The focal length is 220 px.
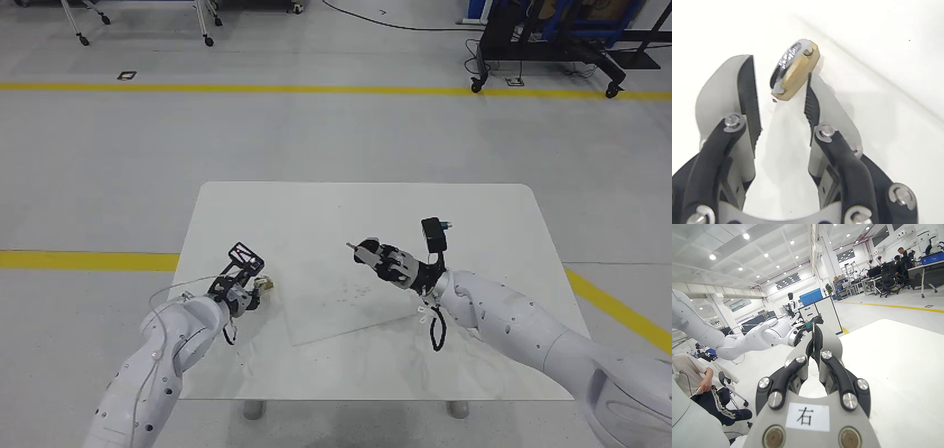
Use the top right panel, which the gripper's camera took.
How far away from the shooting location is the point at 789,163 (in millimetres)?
181

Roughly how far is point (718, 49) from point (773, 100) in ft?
0.223

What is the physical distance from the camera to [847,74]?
171 millimetres

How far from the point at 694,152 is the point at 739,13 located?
129mm

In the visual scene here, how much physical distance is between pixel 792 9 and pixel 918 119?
128 mm

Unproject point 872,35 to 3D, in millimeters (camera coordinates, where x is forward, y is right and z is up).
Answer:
(167, 49, 58)

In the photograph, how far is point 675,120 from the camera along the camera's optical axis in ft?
0.623

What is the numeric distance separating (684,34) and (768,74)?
3.59 inches

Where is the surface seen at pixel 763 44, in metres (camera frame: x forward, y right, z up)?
(0.177, -0.036, 0.055)

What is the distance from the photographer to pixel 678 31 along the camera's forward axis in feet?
0.606

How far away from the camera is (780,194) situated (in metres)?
0.183

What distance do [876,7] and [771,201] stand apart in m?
0.173

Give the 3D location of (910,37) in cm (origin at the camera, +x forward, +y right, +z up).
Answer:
(16.4, 7.6, 5.5)

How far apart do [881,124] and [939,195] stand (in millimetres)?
63

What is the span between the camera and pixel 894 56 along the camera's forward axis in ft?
0.545

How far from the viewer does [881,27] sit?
0.543ft

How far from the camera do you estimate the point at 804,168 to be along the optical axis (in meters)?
0.179

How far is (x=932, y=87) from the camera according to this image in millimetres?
165
